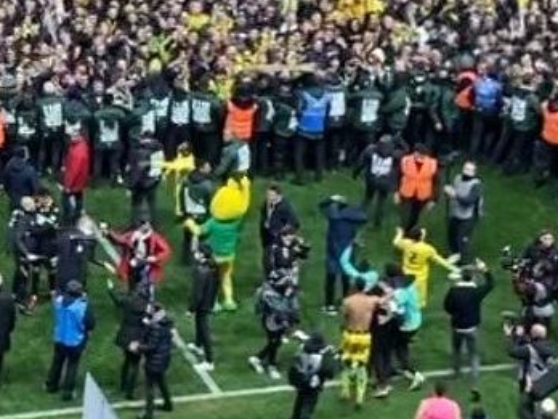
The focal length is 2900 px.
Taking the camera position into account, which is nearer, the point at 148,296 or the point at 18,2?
the point at 148,296

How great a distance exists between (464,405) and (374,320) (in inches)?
54.8

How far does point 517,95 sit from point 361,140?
183 cm

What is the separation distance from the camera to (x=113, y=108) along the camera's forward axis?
31.1 meters

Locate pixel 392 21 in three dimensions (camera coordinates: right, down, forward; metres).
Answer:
(1.30, -2.16, 33.51)

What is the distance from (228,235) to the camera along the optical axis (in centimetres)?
2776

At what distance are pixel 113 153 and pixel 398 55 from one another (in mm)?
3679

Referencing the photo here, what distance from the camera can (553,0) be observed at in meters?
34.1

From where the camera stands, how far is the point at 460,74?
3257 cm

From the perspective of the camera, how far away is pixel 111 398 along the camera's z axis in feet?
85.8

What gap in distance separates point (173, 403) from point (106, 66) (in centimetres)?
636

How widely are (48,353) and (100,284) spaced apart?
237 centimetres

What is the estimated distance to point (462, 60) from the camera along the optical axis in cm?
3285

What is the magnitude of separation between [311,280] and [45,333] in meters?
3.16

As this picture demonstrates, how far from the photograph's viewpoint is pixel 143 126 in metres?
31.3

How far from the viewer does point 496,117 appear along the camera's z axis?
32.7 metres

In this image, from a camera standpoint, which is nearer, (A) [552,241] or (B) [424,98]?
(A) [552,241]

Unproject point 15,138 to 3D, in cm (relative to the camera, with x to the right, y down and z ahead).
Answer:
(-282, -75, 3097)

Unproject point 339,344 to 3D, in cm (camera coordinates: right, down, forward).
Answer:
(56, 126, 2736)

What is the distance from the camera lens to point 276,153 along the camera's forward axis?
32.4 metres

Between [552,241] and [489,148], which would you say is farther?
[489,148]
